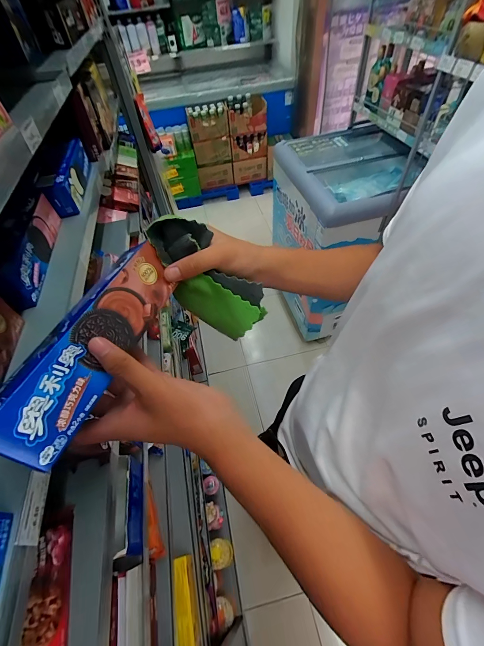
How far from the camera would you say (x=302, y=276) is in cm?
38.2

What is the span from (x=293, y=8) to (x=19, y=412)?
290.5 cm

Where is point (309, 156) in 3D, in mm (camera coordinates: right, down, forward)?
(309, -760, 1328)

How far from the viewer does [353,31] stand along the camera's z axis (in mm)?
2014

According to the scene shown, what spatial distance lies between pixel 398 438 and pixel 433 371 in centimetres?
5.8

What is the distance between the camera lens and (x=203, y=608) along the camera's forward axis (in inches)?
31.29

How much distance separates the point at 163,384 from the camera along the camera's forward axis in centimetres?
24.2

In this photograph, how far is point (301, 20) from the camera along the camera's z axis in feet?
6.62

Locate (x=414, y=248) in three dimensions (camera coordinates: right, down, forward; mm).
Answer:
(137, -59, 231)

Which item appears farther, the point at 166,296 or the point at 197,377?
the point at 197,377

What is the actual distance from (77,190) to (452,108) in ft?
3.28

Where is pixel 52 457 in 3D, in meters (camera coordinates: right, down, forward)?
(-0.139, 0.099, 0.214)

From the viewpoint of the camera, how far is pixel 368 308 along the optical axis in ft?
0.90

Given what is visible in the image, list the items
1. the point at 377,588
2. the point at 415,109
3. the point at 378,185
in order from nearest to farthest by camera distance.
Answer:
1. the point at 377,588
2. the point at 415,109
3. the point at 378,185

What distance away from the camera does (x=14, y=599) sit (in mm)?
208

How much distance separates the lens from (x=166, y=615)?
50.2 centimetres

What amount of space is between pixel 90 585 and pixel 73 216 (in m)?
0.55

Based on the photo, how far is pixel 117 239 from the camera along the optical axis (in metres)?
0.84

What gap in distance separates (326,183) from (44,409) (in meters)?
1.36

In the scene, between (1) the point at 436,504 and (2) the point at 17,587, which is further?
(2) the point at 17,587

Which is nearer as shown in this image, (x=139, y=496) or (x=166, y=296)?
(x=166, y=296)

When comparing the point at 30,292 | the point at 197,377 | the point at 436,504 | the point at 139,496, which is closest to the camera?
the point at 436,504

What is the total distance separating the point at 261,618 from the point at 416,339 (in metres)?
1.32
